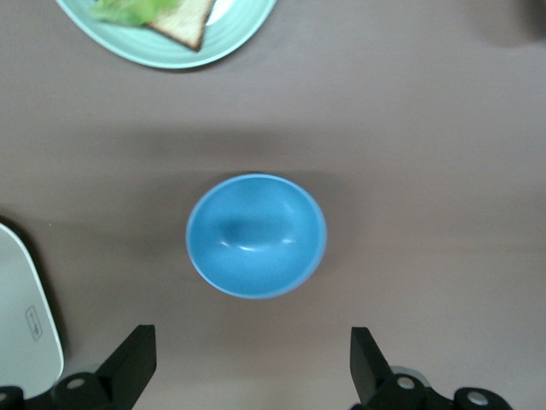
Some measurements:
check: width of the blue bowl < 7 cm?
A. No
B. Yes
A

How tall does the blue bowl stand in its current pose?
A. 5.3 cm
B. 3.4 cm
A

